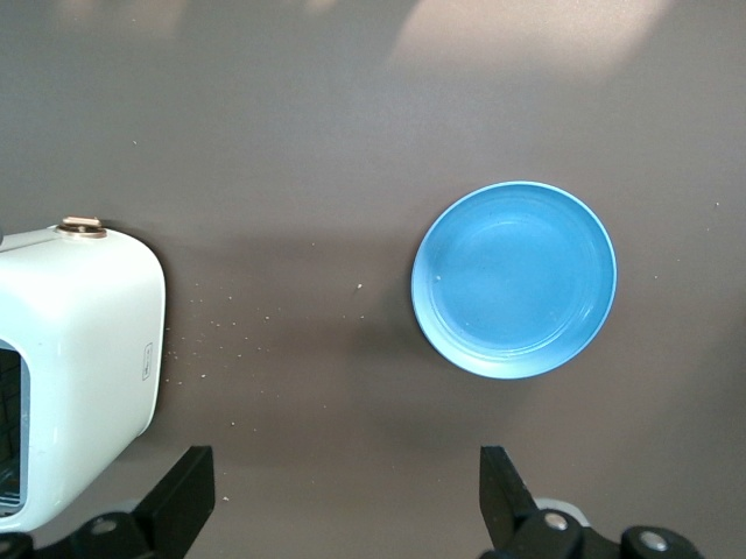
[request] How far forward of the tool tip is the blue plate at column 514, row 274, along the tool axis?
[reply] Approximately 29.5cm.
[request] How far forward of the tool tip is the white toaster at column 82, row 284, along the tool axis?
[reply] Approximately 17.4cm.
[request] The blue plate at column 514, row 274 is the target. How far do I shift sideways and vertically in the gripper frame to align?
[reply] Move 14.8cm to the right and 4.7cm up.
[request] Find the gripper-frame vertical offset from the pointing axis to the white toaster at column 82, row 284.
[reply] It's 4.7cm up.
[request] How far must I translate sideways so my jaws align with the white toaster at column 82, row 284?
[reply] Best guess: 21.0cm to the left.
